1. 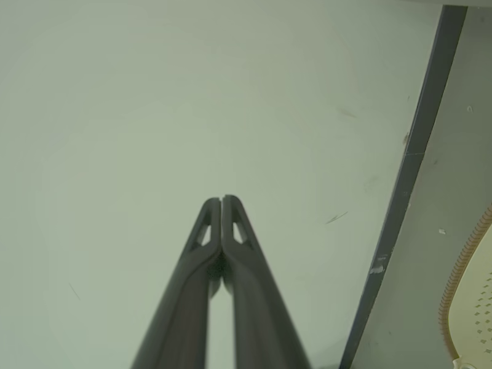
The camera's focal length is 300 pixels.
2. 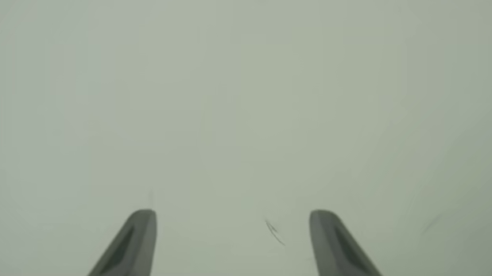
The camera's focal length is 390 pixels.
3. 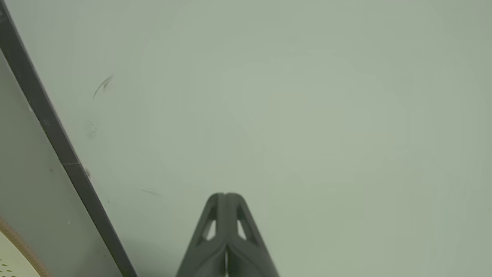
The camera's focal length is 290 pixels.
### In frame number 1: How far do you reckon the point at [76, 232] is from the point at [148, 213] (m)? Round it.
0.13 m

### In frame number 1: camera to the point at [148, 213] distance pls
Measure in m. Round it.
0.52 m

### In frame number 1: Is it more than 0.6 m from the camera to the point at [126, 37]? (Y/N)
N

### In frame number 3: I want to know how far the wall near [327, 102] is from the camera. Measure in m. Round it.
0.51 m

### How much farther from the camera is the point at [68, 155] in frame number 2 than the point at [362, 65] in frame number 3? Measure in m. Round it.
0.10 m

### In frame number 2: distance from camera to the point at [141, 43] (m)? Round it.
0.50 m

